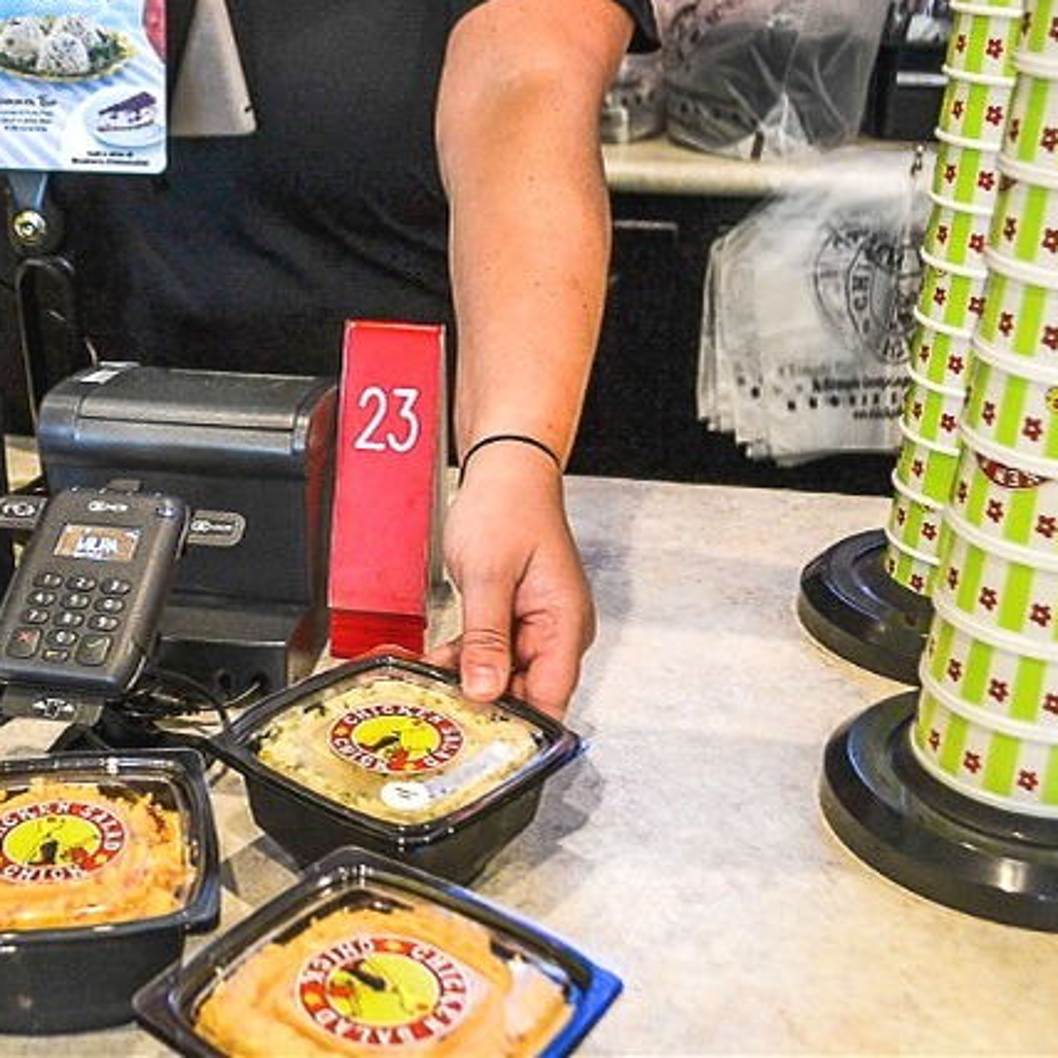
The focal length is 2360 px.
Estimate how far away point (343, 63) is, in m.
1.47
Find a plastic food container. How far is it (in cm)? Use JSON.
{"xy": [395, 766], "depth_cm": 99.7}
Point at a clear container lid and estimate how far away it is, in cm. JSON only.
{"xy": [50, 851], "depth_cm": 93.9}
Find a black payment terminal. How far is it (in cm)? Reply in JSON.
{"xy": [85, 600], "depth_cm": 103.1}
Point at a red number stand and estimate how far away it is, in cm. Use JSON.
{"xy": [387, 486], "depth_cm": 114.2}
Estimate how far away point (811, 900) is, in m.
0.99
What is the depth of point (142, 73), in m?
1.25
